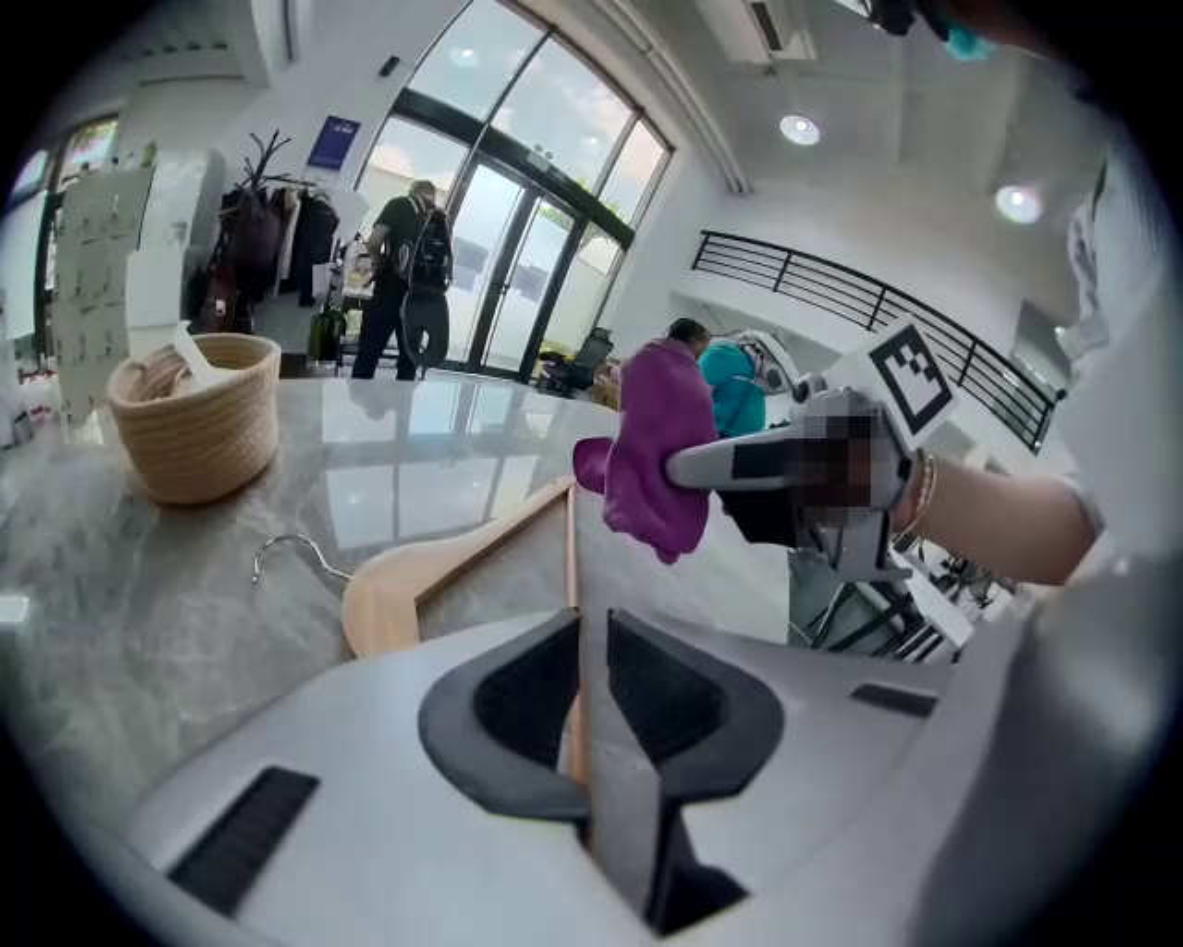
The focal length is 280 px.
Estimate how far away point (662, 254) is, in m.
3.779
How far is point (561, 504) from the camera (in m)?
0.326
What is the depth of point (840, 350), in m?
3.002
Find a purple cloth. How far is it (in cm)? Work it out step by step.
Pixel: (668, 415)
Edge pixels: (616, 529), (704, 381)
Span in the image = √((704 − 616)² + (529 − 381)²) = 172 px
Actual span ≈ 11.6 cm
Distance = focal length × actual span / span in the image = 280 × 11.6 / 172 = 18.9 cm
